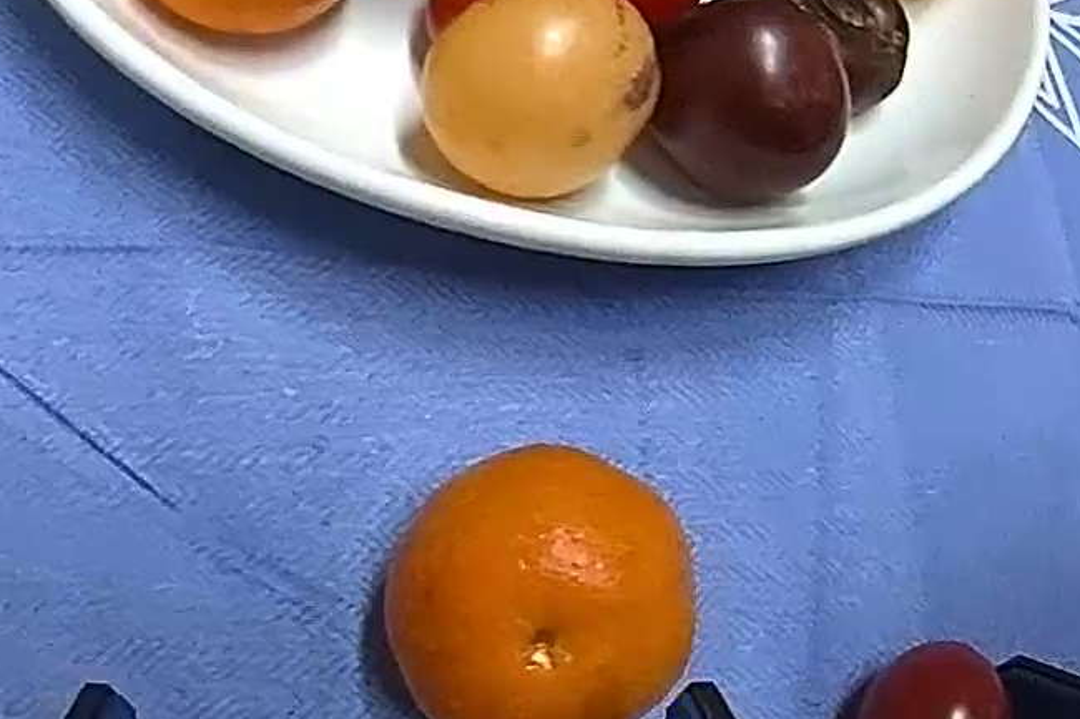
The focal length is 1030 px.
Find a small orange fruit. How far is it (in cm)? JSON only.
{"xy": [542, 582], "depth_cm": 14.0}
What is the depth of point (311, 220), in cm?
19.0
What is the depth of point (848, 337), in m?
0.20
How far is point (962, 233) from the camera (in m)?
0.22
